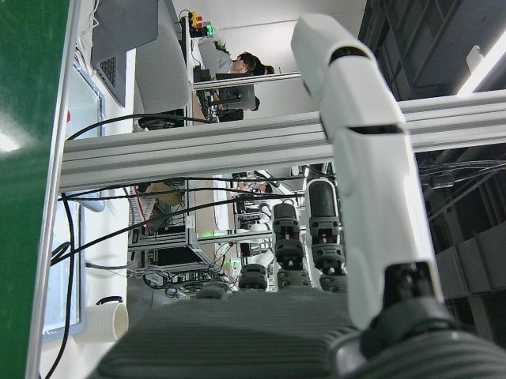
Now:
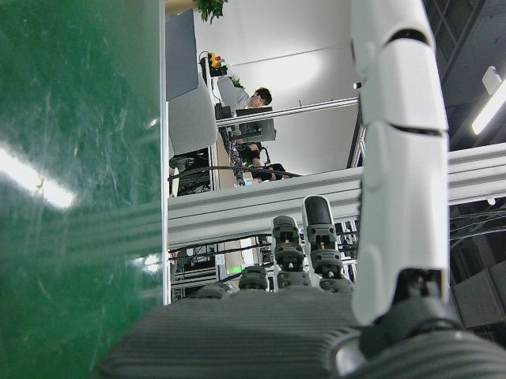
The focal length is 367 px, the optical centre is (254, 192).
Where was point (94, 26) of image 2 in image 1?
out of view
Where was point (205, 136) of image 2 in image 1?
[177, 97]
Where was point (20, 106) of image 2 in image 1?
out of view
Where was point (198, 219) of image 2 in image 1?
[119, 158]
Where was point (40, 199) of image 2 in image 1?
out of view
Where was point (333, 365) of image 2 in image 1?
on the gripper
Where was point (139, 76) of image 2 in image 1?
out of view
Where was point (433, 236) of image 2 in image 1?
on the gripper
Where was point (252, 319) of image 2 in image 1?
on the gripper
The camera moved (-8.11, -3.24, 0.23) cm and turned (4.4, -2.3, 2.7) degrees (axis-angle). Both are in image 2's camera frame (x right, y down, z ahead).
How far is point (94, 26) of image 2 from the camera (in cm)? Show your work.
Same point in image 1: out of view, so can't triangulate
Depth ~ 23.3 cm
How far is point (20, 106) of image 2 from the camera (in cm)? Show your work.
Same point in image 1: out of view, so can't triangulate
Depth ~ 14.4 cm
